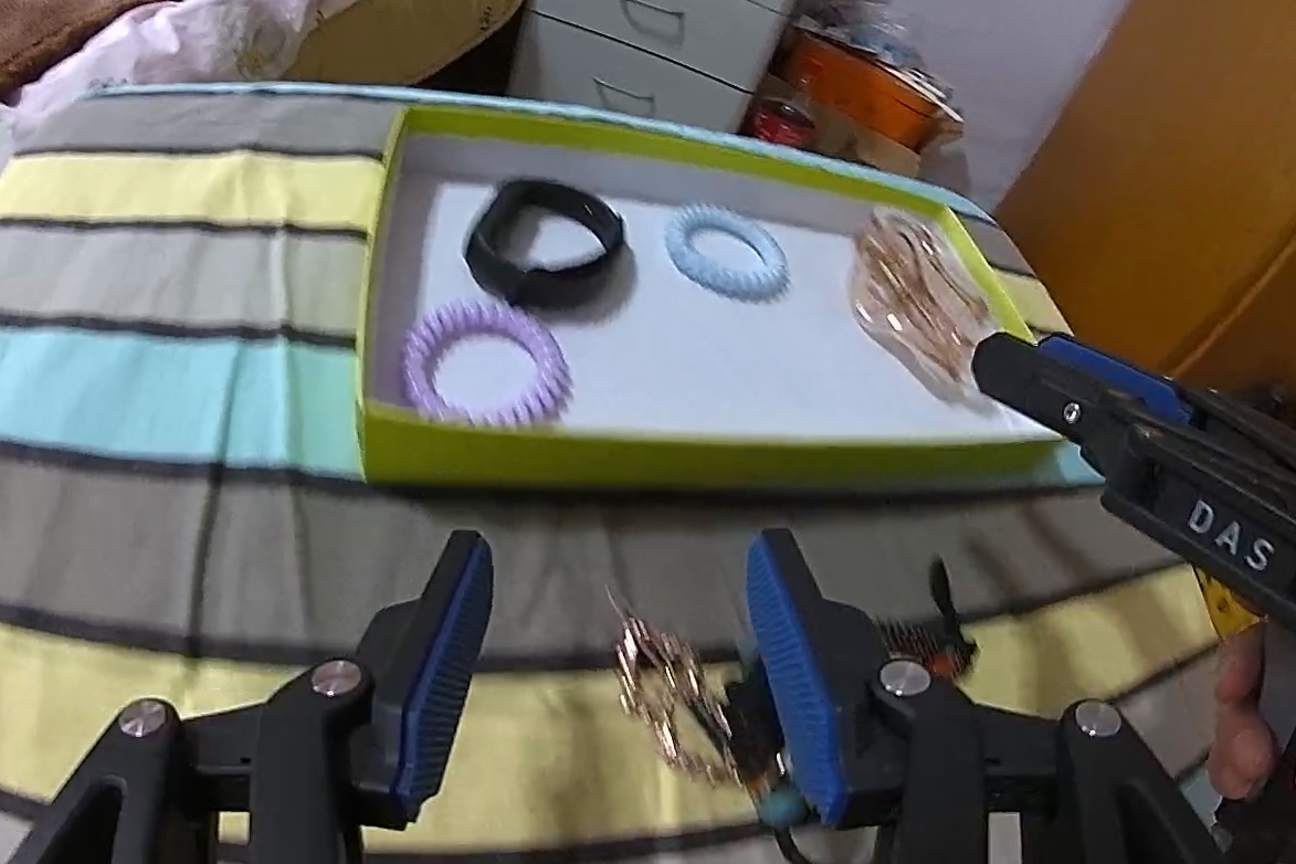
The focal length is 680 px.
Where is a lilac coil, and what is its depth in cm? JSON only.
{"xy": [457, 322], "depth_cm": 22.1}
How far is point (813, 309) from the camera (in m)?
0.287
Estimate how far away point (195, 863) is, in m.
0.053
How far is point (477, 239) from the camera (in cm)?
22.9
